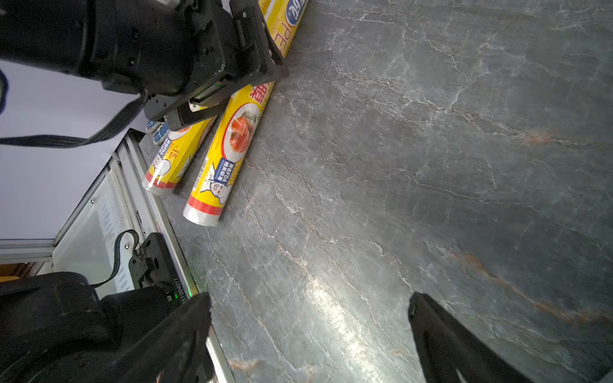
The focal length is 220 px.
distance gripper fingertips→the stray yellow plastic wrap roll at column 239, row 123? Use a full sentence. Distance from the claw tips to the stray yellow plastic wrap roll at column 239, row 123 is estimated at 0.21 metres.
